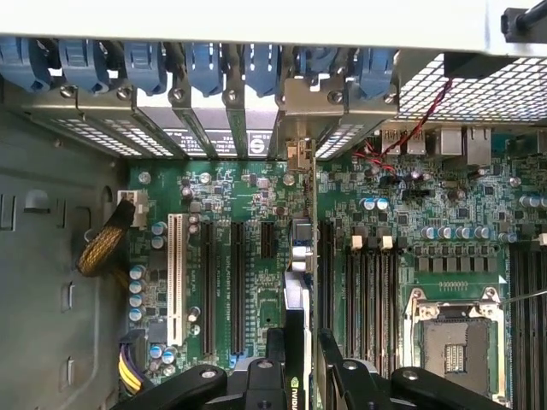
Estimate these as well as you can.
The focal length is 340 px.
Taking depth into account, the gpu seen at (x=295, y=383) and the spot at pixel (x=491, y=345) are 7.5 inches apart.
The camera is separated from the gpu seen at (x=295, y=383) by 5.2 inches.
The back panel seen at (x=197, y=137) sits 7.0 inches from the camera.
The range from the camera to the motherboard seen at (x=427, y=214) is 9.6 inches.
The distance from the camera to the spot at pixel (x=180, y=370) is 9.0 inches.
